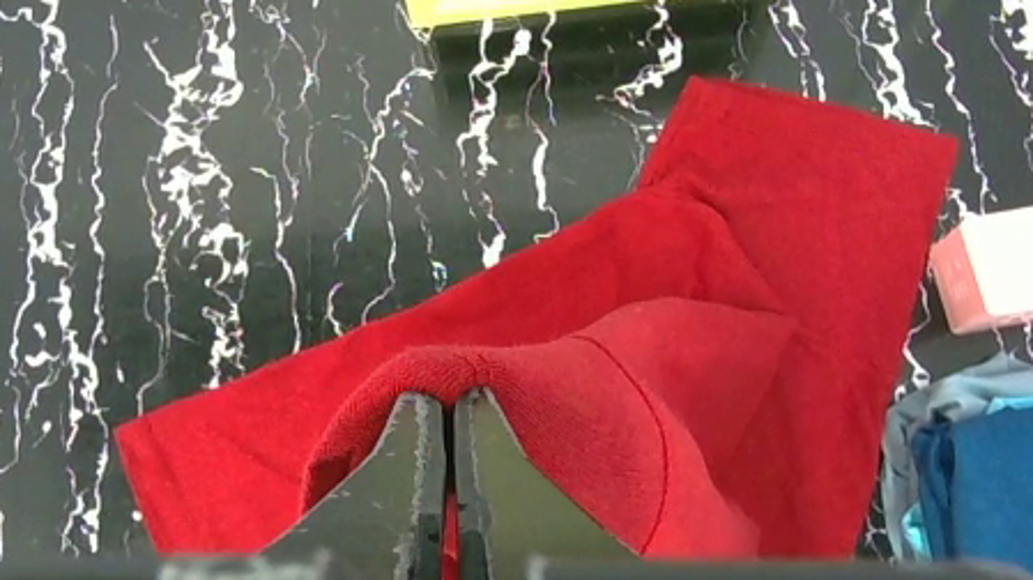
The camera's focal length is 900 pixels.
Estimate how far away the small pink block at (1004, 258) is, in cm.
52.6
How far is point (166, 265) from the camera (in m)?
0.629
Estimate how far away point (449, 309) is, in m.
0.598
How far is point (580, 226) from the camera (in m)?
0.602
